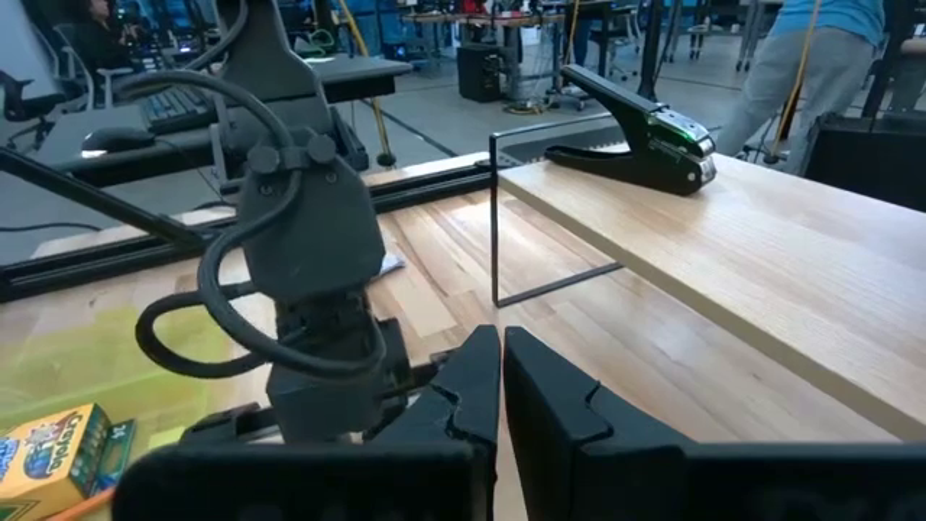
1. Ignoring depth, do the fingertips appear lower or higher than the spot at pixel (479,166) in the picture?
Lower.
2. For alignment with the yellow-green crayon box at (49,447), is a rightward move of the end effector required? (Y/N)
N.
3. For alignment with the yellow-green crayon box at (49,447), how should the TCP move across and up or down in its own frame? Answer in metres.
left 0.291, then down 0.172
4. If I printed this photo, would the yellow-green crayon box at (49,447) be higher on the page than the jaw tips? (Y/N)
N.
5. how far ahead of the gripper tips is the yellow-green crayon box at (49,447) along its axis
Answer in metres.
0.158
